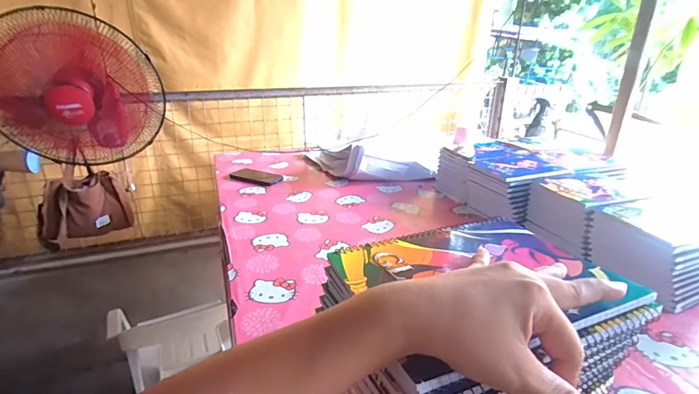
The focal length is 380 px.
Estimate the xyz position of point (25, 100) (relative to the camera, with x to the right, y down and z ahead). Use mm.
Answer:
(-986, -293, 1155)

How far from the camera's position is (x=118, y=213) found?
140.7 centimetres

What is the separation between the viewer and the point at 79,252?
1.467m

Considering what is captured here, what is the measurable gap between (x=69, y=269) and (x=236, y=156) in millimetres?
789

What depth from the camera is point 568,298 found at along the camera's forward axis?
0.241m

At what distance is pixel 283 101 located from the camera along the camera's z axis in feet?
5.172

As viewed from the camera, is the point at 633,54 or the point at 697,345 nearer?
the point at 697,345

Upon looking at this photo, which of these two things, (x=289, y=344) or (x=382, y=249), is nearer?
(x=289, y=344)

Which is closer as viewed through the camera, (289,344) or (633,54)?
(289,344)

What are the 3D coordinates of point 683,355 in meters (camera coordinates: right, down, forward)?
(0.479, 0.227, 0.547)

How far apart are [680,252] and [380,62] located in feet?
5.316

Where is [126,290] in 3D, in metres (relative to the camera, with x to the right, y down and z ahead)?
(-0.902, 0.377, 1.538)

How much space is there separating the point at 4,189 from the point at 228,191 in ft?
2.900

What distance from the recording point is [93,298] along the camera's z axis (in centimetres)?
153.3

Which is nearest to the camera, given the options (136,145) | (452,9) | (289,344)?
(289,344)

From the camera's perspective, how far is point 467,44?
6.858 feet

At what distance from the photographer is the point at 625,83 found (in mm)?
1457

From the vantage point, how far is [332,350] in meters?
0.203

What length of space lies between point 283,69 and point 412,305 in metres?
1.763

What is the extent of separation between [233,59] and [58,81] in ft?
2.256

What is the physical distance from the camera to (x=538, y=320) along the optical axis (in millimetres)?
208

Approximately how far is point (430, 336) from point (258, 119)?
1.477 meters

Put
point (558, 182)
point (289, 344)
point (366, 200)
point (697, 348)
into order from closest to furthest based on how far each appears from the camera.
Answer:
1. point (289, 344)
2. point (697, 348)
3. point (558, 182)
4. point (366, 200)
